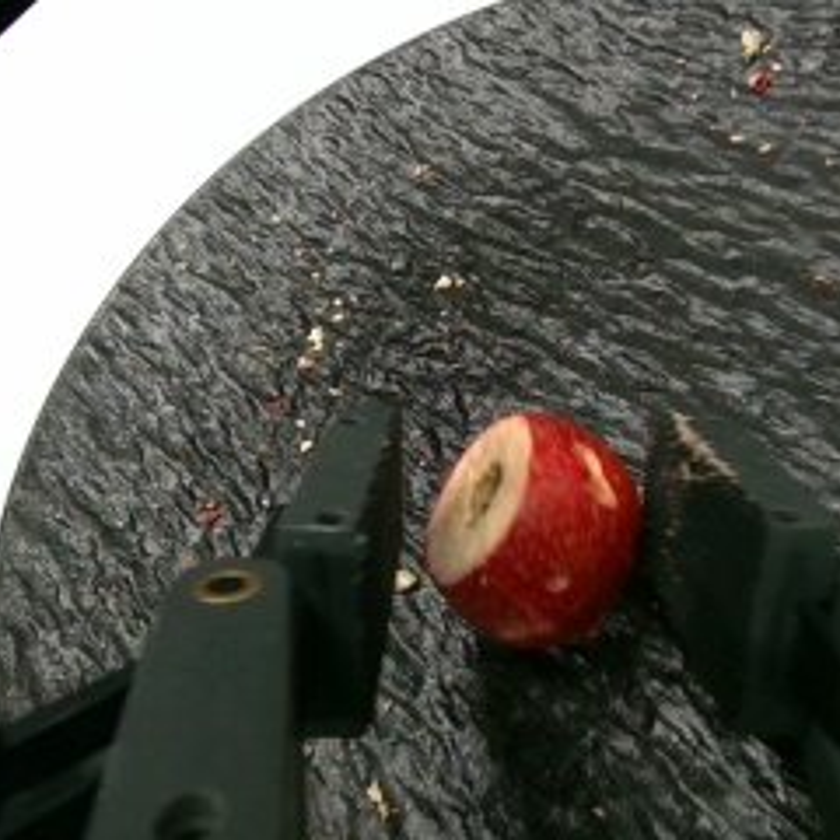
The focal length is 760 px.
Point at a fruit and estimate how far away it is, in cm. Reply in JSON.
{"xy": [533, 519], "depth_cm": 8.6}
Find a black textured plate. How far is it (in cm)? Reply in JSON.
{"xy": [701, 239], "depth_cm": 13.7}
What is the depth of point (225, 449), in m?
0.157
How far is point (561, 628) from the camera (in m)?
0.088
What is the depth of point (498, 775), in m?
0.103
